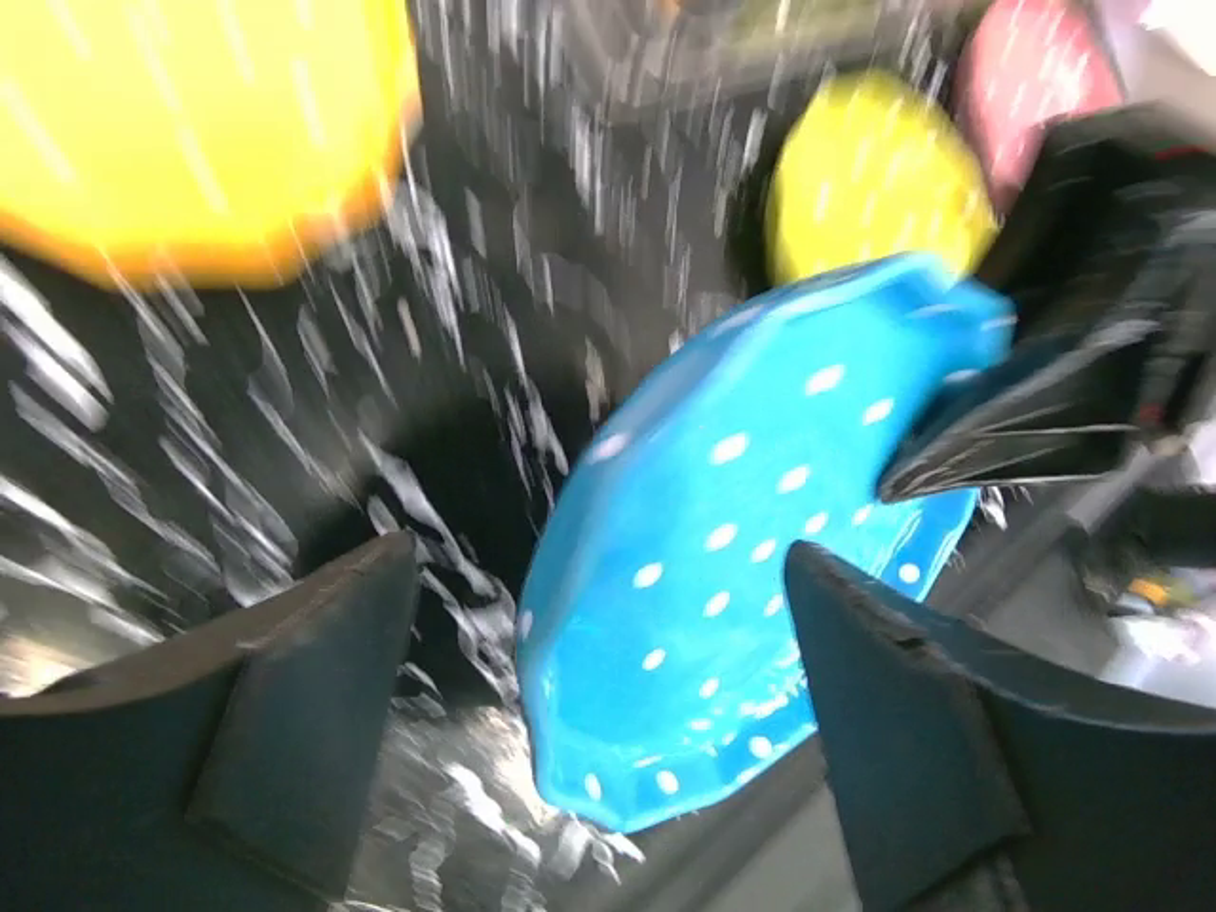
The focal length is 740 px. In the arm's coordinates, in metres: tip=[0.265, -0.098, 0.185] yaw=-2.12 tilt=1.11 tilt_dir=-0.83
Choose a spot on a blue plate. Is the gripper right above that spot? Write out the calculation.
Blue plate: at (660, 665)
Going straight down, the gripper lands at: (561, 561)
Gap right in the image ≈ 0.056 m
Gap up in the image ≈ -0.029 m
Image right, in the arm's axes = (cos(yaw), sin(yaw)) = (cos(-2.12), sin(-2.12)) = (-0.522, -0.853)
Image up, in the arm's axes = (-sin(yaw), cos(yaw)) = (0.853, -0.522)
Move = gap right × image right + gap up × image up = 0.056 × (-0.522, -0.853) + (-0.029) × (0.853, -0.522) = (-0.054, -0.033) m
New position = tip + move = (0.265, -0.098) + (-0.054, -0.033) = (0.211, -0.131) m
Distance to move = √((-0.054)² + (-0.033)²) = 0.063 m
Lined up (within 0.02 m)? 0.063 ≥ 0.02, so no
